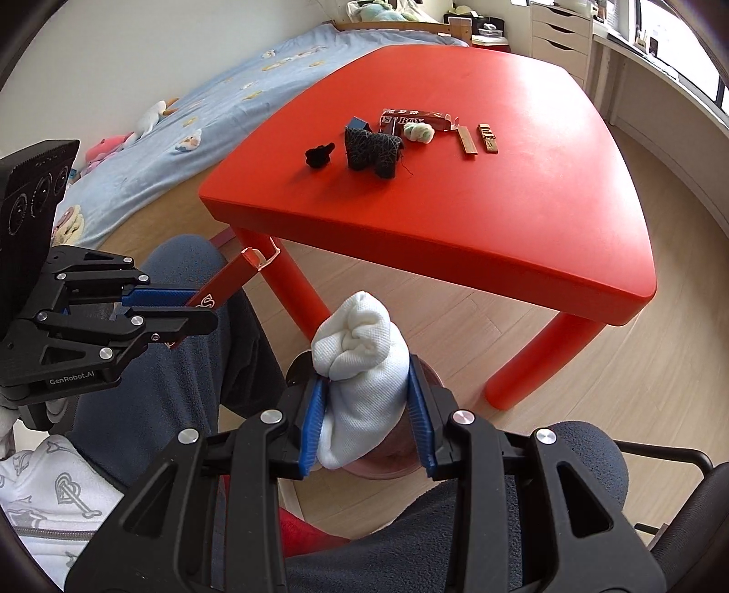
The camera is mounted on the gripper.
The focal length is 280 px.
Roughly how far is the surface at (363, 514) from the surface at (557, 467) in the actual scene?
602 mm

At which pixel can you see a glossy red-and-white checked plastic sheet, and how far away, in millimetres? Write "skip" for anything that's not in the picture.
skip

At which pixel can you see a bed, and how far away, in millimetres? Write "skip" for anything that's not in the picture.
(182, 109), 965 mm

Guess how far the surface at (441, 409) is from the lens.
83 mm

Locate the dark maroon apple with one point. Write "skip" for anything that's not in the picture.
skip

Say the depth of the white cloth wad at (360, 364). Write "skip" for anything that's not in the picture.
97 mm

